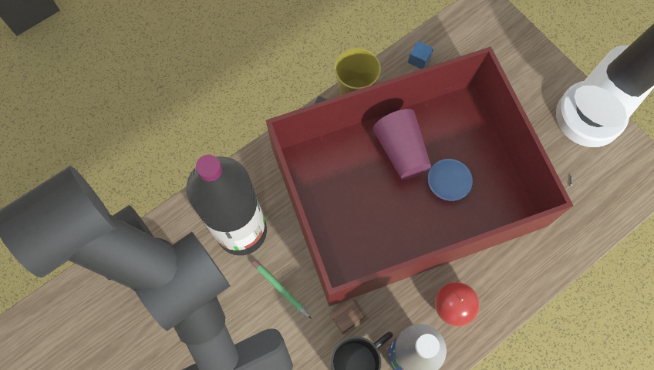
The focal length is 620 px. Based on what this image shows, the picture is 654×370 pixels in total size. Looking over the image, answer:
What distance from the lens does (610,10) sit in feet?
7.06

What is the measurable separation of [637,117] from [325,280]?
154.8 centimetres

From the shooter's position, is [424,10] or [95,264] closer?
[95,264]

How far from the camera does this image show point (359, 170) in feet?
3.58

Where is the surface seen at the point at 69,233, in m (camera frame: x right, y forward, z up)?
(-0.229, 0.548, -0.044)

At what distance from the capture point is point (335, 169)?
3.578 ft

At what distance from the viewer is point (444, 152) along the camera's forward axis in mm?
1101

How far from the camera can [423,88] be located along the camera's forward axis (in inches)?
42.47

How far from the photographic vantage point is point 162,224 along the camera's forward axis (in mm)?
1061

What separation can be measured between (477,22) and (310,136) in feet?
1.33

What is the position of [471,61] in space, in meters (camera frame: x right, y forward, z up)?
(0.246, 1.047, 0.211)

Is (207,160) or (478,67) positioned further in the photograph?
(478,67)

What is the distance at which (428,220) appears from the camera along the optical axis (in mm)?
1059

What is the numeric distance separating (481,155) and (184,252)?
2.110 feet

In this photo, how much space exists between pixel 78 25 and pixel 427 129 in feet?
5.02

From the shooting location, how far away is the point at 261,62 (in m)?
2.09
